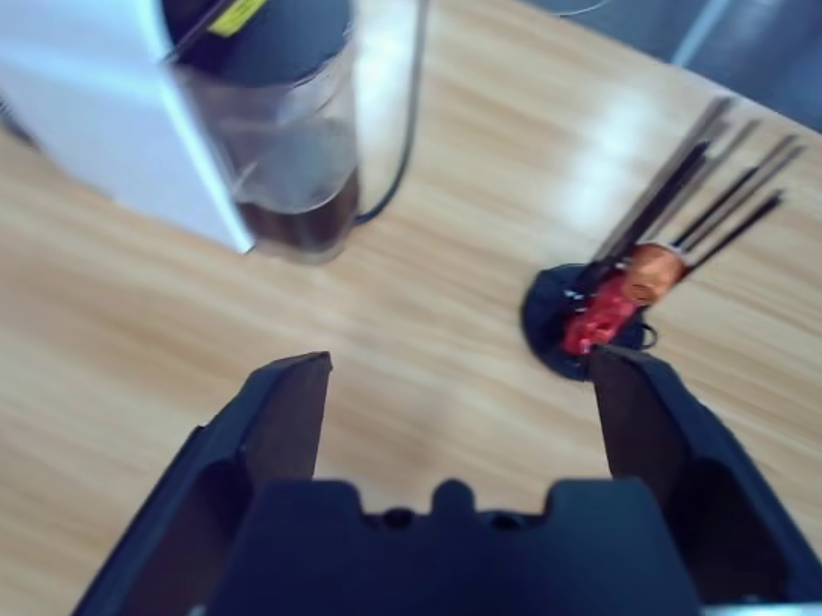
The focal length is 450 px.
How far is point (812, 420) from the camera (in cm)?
40.2
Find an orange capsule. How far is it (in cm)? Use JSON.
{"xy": [656, 270], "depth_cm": 25.8}
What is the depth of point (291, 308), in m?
0.370
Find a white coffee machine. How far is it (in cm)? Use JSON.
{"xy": [202, 105], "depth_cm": 23.8}
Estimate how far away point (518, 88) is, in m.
0.475
